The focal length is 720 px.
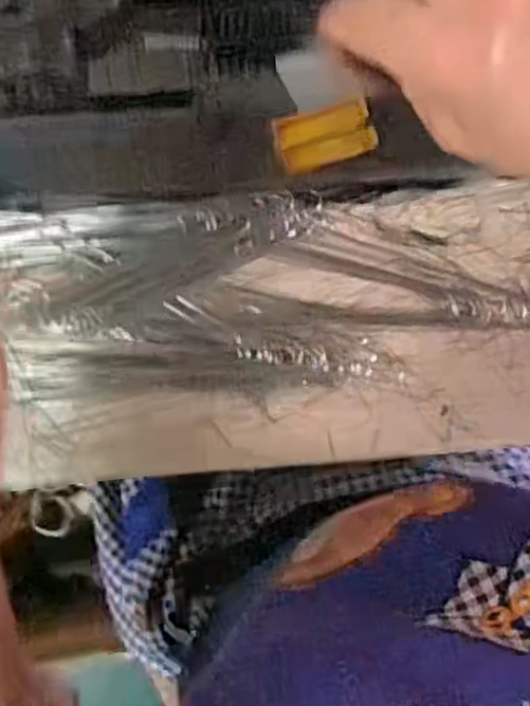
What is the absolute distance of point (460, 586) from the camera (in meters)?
0.284

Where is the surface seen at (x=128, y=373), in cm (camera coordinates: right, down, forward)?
(-8.0, 1.0, 42.7)

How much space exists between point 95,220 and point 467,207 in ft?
0.728

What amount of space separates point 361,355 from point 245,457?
91 millimetres

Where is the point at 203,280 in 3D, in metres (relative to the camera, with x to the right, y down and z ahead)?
(-0.036, -0.044, 0.421)

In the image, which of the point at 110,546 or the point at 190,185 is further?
the point at 110,546

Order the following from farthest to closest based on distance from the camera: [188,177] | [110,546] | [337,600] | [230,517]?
[110,546] > [230,517] > [188,177] > [337,600]

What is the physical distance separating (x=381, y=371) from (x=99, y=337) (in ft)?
0.548

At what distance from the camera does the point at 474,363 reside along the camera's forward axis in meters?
0.428

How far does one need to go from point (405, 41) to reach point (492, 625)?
200mm

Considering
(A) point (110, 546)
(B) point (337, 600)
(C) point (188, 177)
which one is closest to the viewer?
(B) point (337, 600)

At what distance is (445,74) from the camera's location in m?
0.215

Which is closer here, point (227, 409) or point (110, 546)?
point (227, 409)

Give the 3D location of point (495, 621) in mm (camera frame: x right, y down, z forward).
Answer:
(81, 94, 261)

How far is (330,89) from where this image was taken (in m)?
0.256

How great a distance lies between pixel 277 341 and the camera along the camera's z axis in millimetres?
421

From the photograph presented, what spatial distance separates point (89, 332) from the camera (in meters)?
0.423

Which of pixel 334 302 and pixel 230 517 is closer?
pixel 334 302

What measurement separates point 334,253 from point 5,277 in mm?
195

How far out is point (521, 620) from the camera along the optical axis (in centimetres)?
25.8

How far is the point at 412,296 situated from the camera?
1.389ft

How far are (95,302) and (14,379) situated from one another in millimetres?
64

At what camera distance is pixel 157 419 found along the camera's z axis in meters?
0.429
